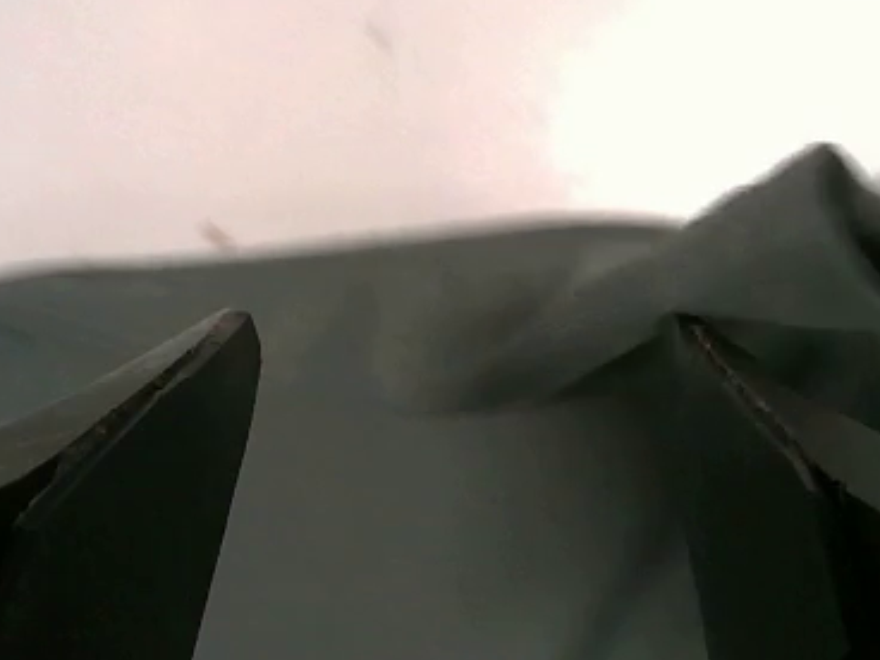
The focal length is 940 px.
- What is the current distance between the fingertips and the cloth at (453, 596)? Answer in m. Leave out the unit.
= 0.098
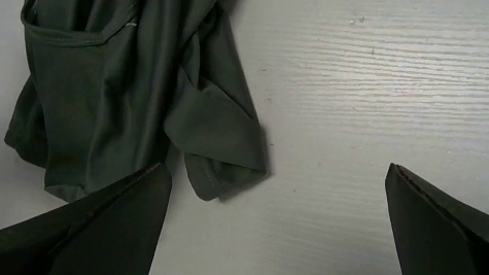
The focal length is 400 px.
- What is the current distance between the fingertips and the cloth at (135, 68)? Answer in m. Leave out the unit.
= 0.180
